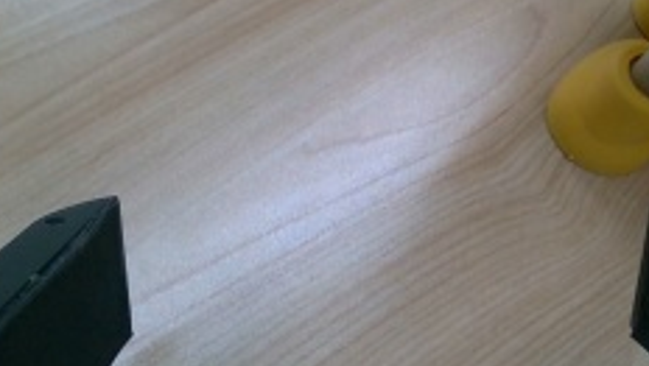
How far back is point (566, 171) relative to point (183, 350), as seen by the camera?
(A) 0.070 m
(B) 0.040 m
B
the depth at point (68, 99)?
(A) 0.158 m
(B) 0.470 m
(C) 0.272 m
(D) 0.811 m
A
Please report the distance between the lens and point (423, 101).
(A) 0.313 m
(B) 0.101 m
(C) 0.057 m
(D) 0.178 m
D
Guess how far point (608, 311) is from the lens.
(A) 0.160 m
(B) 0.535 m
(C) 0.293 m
A
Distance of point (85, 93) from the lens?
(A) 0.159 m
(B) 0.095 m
A
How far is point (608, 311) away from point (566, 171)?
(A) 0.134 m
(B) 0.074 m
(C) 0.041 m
C
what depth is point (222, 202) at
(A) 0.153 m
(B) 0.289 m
A
